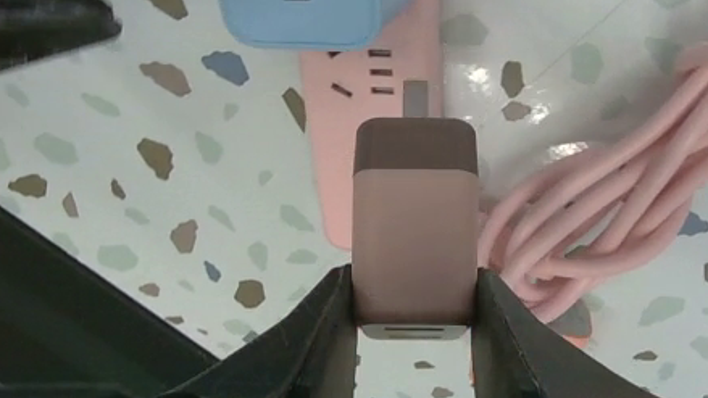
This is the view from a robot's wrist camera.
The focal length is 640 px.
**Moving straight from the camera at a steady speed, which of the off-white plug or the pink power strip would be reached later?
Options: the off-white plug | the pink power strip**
the pink power strip

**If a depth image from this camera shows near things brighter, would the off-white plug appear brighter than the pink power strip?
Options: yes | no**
yes

